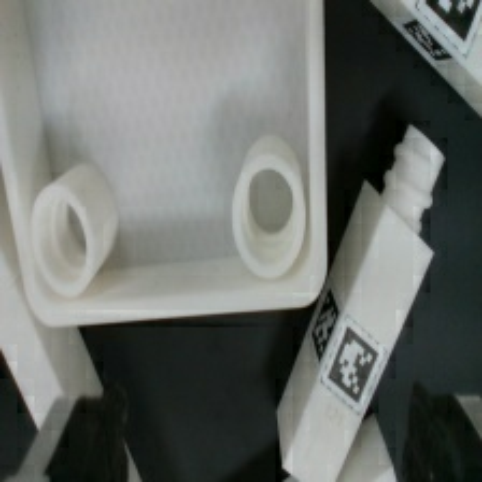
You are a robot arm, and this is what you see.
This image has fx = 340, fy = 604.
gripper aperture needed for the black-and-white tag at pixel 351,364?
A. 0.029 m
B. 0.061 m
A.
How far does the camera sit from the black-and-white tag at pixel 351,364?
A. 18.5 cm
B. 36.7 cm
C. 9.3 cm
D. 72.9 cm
A.
